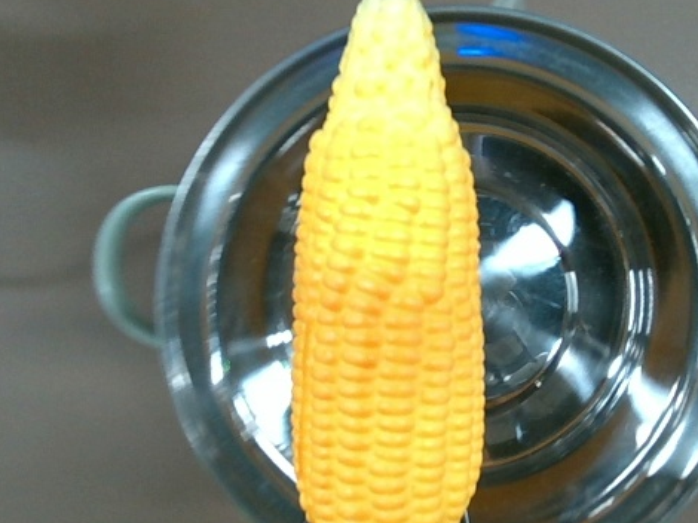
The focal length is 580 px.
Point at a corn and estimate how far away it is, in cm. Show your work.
Location: (386, 291)
Edge pixels: (294, 328), (481, 328)
Apparent size = 481 - 294 = 187 px
Physical size ≈ 3.7 cm
Distance = focal length * physical size / apparent size = 580 * 3.7 / 187 = 11.5 cm
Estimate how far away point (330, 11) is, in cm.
33.2
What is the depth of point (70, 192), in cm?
35.3
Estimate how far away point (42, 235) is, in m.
0.354
